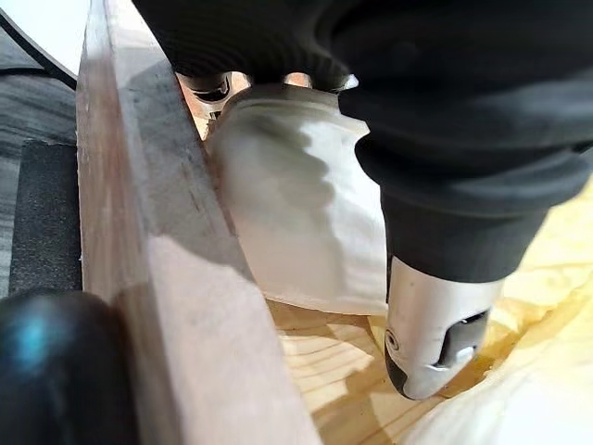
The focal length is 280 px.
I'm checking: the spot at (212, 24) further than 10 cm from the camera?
no
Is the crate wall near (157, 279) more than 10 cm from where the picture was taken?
no
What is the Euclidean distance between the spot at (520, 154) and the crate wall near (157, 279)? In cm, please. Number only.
6.9
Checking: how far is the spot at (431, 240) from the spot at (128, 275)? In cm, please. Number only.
6.8
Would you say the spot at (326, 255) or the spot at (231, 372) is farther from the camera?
spot at (326, 255)
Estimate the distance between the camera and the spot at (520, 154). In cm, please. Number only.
5.0
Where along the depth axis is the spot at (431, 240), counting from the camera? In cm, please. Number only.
6.4
